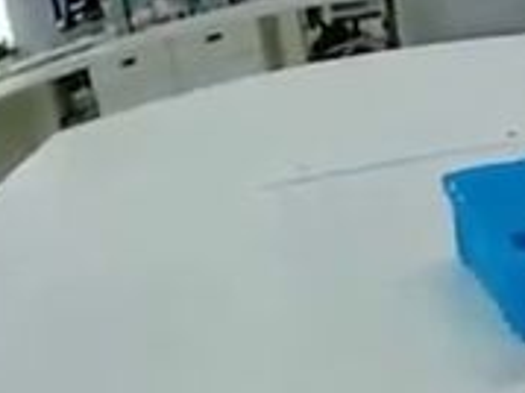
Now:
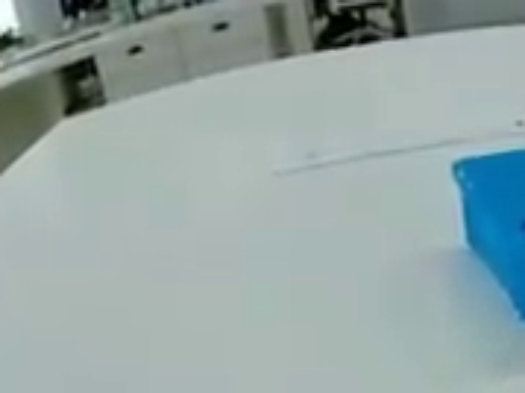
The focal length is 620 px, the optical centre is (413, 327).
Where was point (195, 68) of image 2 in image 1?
[189, 80]
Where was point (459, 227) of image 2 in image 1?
[450, 239]
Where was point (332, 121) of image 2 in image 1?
[326, 133]
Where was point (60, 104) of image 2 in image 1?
[55, 115]
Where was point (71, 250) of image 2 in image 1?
[67, 263]
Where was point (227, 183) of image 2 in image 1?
[221, 195]
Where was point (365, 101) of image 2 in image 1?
[358, 112]
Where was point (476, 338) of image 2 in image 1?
[471, 349]
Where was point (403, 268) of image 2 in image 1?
[397, 280]
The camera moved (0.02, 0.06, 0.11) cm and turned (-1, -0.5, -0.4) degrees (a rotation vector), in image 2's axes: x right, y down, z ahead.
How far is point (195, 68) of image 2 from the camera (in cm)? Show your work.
Same point in image 1: (189, 80)
Lens distortion: too large to triangulate
Estimated depth ≈ 234.4 cm
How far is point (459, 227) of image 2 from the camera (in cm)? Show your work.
Same point in image 1: (450, 239)
Lens distortion: small
With the camera's turn undone = (450, 239) rotated by (1, 0.5, 0.4) degrees = (456, 228)
Disparity in x = 456 − 459 = -3 px, too small to triangulate
Estimated depth ≈ 40.8 cm
